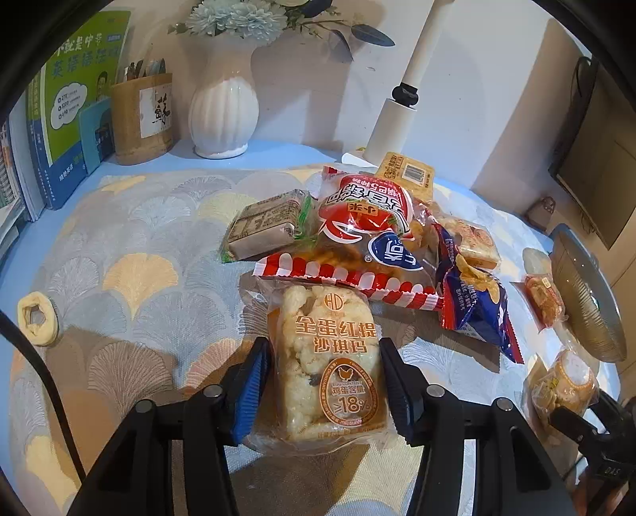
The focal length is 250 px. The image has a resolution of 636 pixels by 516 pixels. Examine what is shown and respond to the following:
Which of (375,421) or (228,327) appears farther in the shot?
(228,327)

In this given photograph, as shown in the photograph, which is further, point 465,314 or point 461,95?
point 461,95

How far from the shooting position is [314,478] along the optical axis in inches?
3.46

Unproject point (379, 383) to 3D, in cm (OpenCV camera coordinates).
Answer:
(2.5, 4.3, 9.4)

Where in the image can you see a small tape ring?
(38,324)

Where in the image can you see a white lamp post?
(402, 103)

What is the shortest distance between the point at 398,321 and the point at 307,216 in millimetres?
91

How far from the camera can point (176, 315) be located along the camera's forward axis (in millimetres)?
123

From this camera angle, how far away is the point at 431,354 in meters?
0.147

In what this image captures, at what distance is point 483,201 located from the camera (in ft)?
1.404

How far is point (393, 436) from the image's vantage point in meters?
0.108

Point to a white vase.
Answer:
[225, 110]

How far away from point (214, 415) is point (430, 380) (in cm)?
12.8

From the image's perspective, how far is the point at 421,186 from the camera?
196 mm

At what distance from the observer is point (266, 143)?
1.082ft

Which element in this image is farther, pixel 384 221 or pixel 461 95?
pixel 461 95

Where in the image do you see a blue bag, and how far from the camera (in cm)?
[473,302], 12.2 cm

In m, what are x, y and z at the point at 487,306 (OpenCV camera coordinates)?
(0.102, 0.016, 0.122)

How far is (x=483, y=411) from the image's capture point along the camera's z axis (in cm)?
6.2

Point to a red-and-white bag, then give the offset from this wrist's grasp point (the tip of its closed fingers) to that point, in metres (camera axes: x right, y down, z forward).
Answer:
(358, 237), offset (0.021, -0.057, -0.005)

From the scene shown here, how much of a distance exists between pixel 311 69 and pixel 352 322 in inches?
13.75

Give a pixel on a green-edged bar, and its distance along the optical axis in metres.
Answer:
(266, 230), 0.139 metres

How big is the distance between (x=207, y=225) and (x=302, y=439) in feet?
0.519
